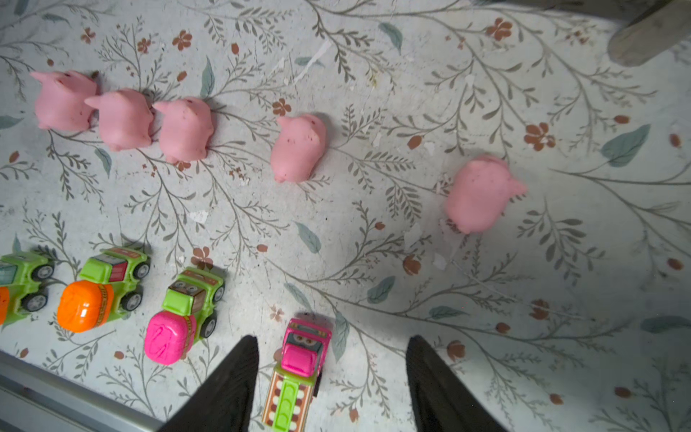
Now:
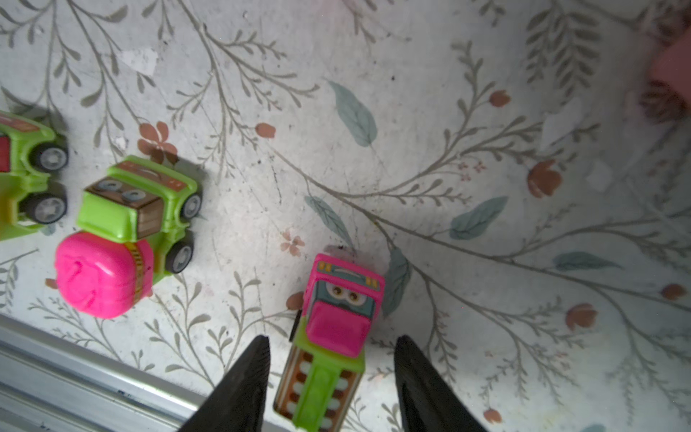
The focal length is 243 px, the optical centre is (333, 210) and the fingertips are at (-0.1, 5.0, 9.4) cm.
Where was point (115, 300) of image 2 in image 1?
[174, 351]
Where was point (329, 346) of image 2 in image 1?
[293, 370]
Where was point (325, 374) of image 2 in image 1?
[290, 388]
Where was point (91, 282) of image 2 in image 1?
[165, 339]
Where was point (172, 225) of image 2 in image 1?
[208, 305]
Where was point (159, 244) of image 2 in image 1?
[199, 318]
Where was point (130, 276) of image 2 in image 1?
[184, 336]
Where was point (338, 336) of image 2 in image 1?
[298, 364]
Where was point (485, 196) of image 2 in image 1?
[382, 276]
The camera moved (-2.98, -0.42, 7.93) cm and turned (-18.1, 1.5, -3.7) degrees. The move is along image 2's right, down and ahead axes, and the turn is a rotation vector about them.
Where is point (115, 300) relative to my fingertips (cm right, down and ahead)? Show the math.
Same point in image 1: (174, 351)
Lens distortion: small
Corrected for the turn = (174, 351) rotated by (18.1, -1.5, 3.7) degrees = (178, 254)
Disparity in x = 178 - 115 = 63 px
Pixels from centre = 178 - 333 = -155 px
Depth = (focal length · move right - pixels from centre · move ahead) / disparity = (243 · (-2.98) - (-155) · 7.93) / 63 = (-724.14 - (-1229.15)) / 63 = 505.01 / 63 = 8.0 cm
Right of the camera ≈ -7.2 cm
Down from the camera ≈ 2.8 cm
Offset = (right, down, depth) - fingertips = (-7.2, 2.8, 8.0) - (-0.1, 5.0, 9.4) = (-7.1, -2.2, -1.4) cm
Between the fingers? no
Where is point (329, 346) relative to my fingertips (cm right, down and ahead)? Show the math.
Same point in image 1: (293, 370)
Lens distortion: small, but non-square pixels can throw off triangulation
Estimated depth ≈ 7.8 cm
Right of the camera ≈ -0.1 cm
Down from the camera ≈ 4.1 cm
Offset = (right, down, depth) - fingertips = (-0.1, 4.1, 7.8) - (-0.1, 5.0, 9.4) = (0.0, -0.9, -1.6) cm
Between the fingers? maybe
